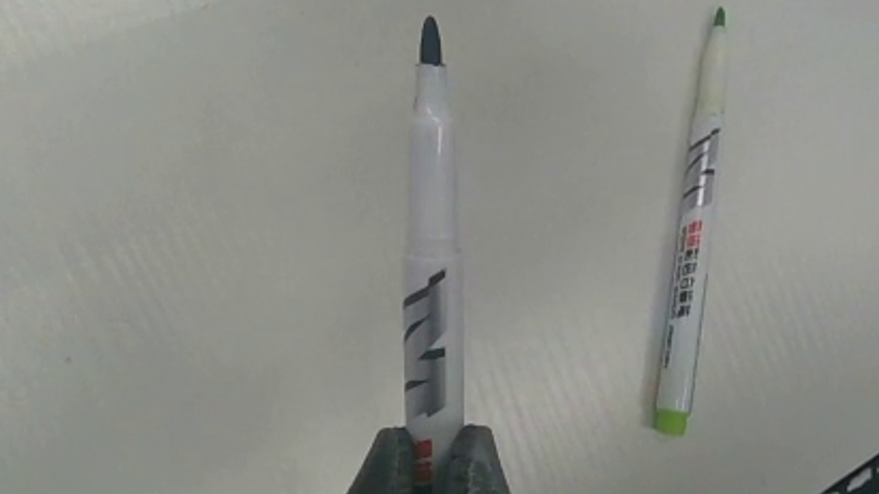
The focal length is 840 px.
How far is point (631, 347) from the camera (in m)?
0.258
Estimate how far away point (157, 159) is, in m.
0.207
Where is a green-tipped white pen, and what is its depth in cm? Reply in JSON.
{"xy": [696, 206], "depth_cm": 25.8}
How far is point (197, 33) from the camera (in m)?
0.209
